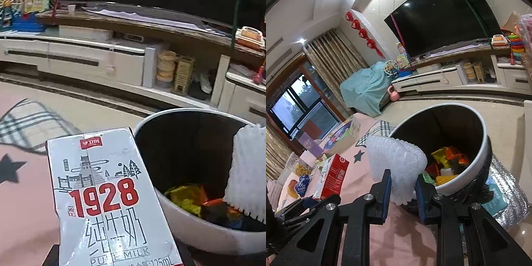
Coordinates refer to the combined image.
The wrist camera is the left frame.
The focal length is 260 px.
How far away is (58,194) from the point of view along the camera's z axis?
11.0cm

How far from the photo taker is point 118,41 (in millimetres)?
1382

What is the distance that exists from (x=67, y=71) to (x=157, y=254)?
5.024ft

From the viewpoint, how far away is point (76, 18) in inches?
53.80

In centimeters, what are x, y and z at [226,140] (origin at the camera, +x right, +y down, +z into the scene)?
(12.8, 0.8, 34.9)

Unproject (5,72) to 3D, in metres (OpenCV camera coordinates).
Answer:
(-0.912, -0.478, 1.742)

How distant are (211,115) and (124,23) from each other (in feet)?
3.632

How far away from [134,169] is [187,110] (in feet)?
0.764

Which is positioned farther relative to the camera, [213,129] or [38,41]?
[38,41]

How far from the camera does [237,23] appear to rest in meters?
1.156

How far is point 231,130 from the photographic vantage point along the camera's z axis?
34.1 cm

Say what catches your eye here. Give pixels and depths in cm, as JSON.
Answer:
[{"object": "round white bin", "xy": [197, 220], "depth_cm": 18.3}]

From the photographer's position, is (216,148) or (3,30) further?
(3,30)

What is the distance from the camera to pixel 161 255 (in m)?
0.089

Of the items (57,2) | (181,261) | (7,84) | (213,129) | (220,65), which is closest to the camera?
(181,261)

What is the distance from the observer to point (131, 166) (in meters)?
0.122

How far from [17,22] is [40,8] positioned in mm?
200

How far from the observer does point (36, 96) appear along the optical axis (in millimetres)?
1478
